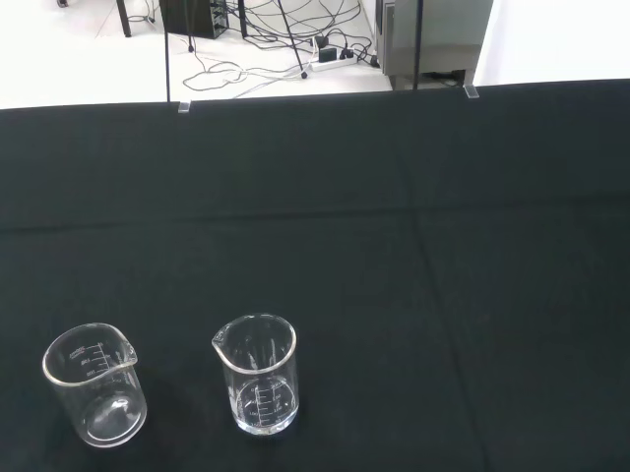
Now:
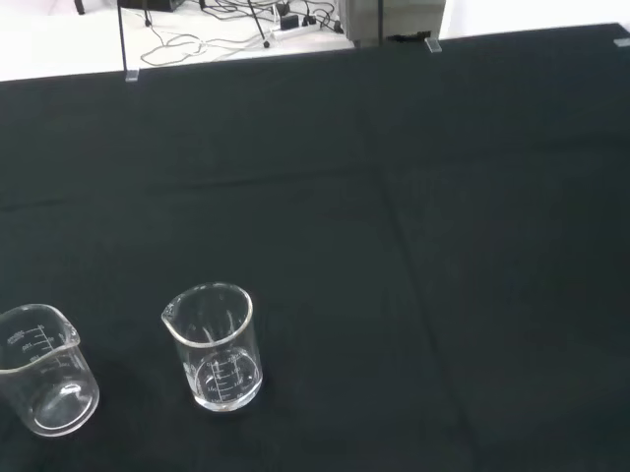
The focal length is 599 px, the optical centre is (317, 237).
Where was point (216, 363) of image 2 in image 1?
[256, 388]
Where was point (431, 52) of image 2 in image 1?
[468, 98]
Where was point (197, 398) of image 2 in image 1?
[238, 421]
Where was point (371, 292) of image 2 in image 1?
[404, 329]
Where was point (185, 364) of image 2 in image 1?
[230, 387]
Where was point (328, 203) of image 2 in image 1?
[365, 240]
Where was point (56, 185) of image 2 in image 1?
[111, 209]
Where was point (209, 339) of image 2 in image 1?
[253, 366]
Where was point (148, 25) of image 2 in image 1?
[191, 50]
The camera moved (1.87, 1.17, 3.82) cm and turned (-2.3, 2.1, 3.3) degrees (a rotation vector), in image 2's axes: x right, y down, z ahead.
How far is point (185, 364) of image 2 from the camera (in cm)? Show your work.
Match in image 1: (230, 387)
Lens distortion: small
Corrected for the turn = (230, 387) rotated by (2.3, -2.1, -3.3) degrees = (216, 368)
Shift in x = 216 − 185 = 31 px
Pixels from centre = 216 − 317 = -101 px
Depth = (focal length × move right − pixels from centre × move ahead) / shift = (599 × 1.87 − (-101) × 3.82) / 31 = (1120.13 − (-385.82)) / 31 = 1505.95 / 31 = 48.6 cm
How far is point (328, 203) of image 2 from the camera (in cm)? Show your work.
Match in image 1: (365, 240)
Lens distortion: small
Corrected for the turn = (365, 240) rotated by (2.3, -2.1, -3.3) degrees = (342, 214)
Shift in x = 342 − 328 = 14 px
Pixels from centre = 342 − 317 = 25 px
Depth = (focal length × move right − pixels from centre × move ahead) / shift = (599 × 1.87 − 25 × 3.82) / 14 = (1120.13 − 95.5) / 14 = 1024.63 / 14 = 73.2 cm
